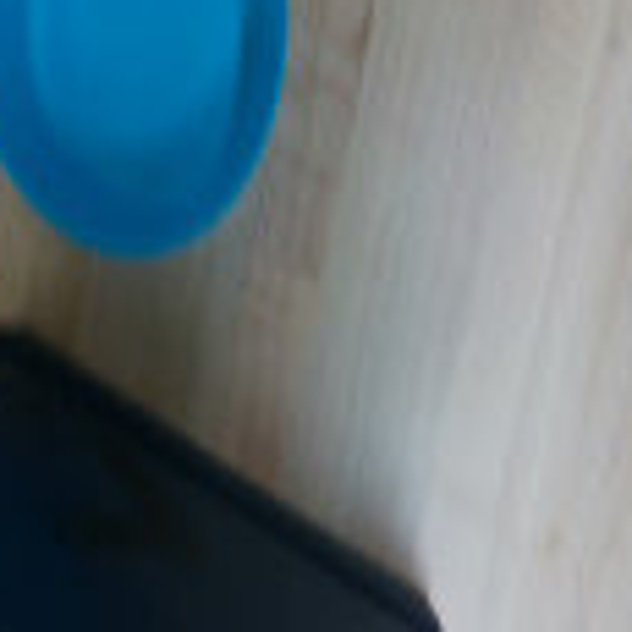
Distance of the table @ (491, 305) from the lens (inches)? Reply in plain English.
The depth of the table @ (491, 305) is 11.7 in.
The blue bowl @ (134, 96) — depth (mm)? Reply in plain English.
The z-distance from the camera to the blue bowl @ (134, 96) is 295 mm.
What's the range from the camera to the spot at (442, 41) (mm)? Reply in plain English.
In camera coordinates, the spot at (442, 41) has a depth of 290 mm.
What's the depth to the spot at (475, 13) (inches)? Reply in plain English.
The camera sees the spot at (475, 13) at a depth of 11.4 in.
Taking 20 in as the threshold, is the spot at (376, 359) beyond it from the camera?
No.
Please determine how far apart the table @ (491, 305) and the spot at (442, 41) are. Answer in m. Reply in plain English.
Measured point to point, the table @ (491, 305) and the spot at (442, 41) are 0.087 m apart.
